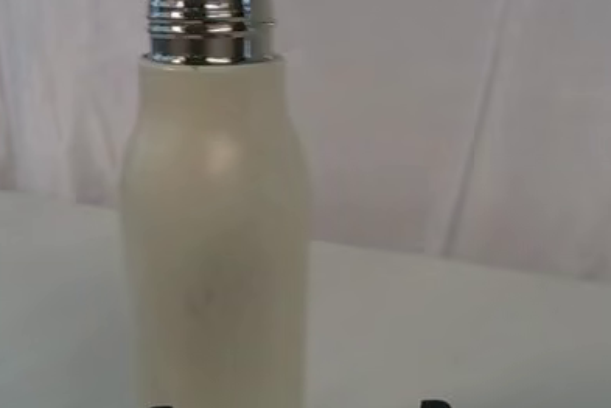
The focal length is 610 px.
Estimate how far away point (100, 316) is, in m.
0.443
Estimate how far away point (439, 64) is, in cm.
52.0
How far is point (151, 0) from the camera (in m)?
0.174
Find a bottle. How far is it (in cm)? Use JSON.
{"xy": [215, 190], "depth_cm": 17.9}
